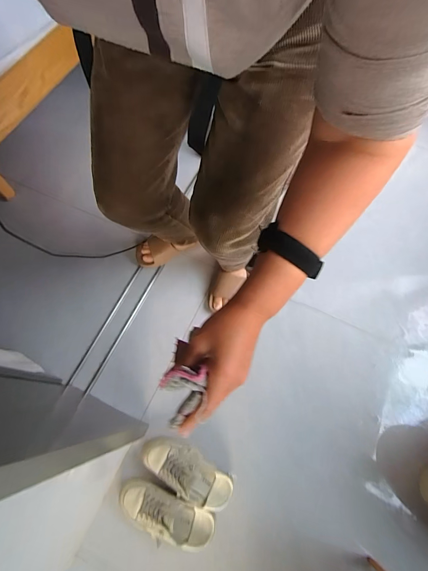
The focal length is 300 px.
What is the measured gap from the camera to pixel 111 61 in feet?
1.373

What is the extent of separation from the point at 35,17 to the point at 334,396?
1443mm

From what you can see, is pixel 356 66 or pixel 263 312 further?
pixel 263 312

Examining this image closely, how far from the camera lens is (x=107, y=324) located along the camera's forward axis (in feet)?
2.950

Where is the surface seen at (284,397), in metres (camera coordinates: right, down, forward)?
(0.198, 0.316, 0.848)

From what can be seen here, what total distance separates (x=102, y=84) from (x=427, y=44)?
0.414 m

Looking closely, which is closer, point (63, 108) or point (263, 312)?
point (263, 312)

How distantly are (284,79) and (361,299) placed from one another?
2.412ft

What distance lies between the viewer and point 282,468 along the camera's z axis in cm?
77.5

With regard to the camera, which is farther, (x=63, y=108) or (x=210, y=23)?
(x=63, y=108)

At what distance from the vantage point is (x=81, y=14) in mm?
239

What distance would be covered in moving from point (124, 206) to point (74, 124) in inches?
35.11

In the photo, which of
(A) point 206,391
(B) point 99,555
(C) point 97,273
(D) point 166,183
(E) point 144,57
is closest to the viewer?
(A) point 206,391

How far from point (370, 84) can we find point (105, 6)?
0.195m

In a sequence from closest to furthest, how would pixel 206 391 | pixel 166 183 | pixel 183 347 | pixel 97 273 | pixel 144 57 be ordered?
pixel 206 391, pixel 183 347, pixel 144 57, pixel 166 183, pixel 97 273

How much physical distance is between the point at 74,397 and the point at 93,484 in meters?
0.218

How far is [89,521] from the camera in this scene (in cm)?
72.4

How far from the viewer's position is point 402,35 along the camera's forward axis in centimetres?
17.3

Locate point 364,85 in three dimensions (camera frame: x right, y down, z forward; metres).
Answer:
(0.105, -0.138, 0.209)

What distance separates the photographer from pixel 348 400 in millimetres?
840

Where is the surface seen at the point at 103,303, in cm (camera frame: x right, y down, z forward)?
(-33.8, 5.4, 92.5)

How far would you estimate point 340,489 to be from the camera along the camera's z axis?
2.474ft

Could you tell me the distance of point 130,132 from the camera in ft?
1.527
